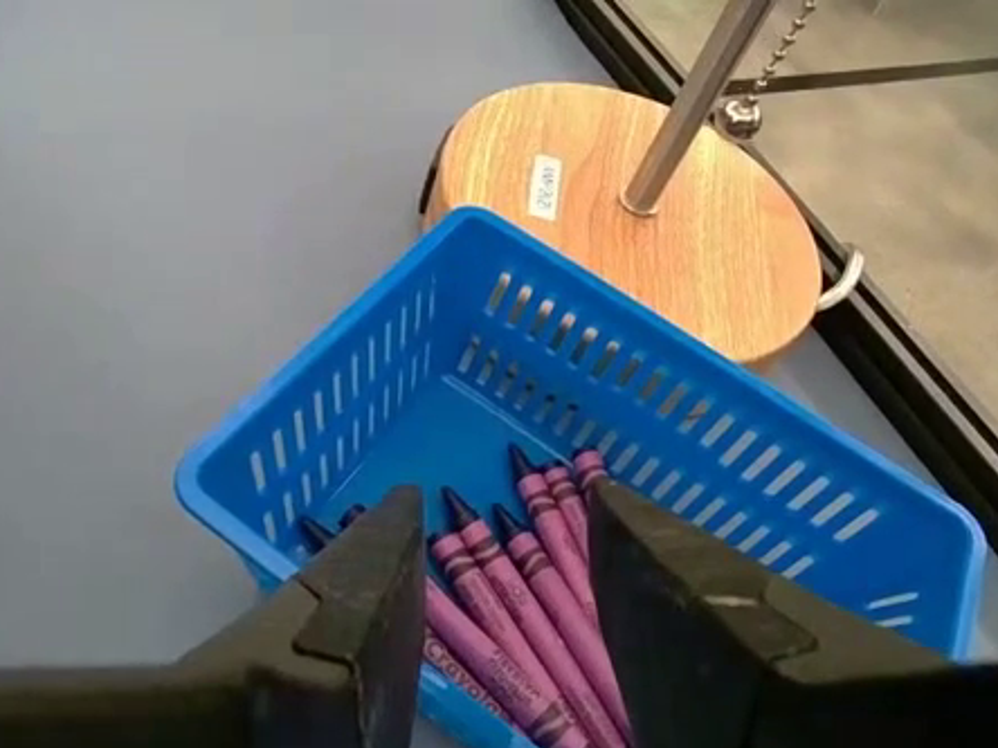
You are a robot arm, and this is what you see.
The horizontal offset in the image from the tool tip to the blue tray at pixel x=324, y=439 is 3.7cm left.
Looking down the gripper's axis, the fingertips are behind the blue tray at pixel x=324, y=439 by 7.1cm.
